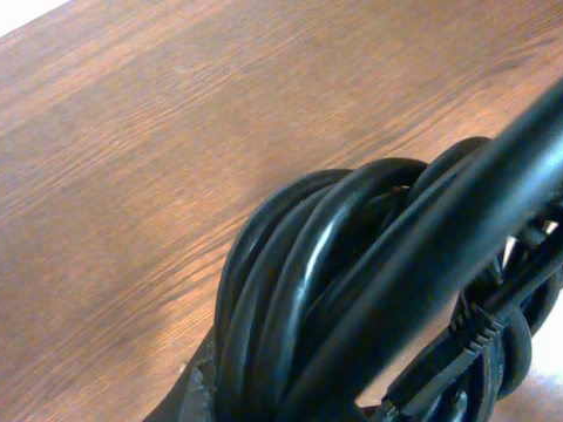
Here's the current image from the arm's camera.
Range to pixel (350, 142)? No need to be exact.
0.37 m.

Range to pixel (272, 81)? No need to be exact.
0.41 m.

Range to pixel (17, 340)? No need to be exact.
0.32 m.

Range to pixel (278, 362)? No need to be exact.
0.07 m.

Range to pixel (196, 192)? No need to be exact.
0.36 m.

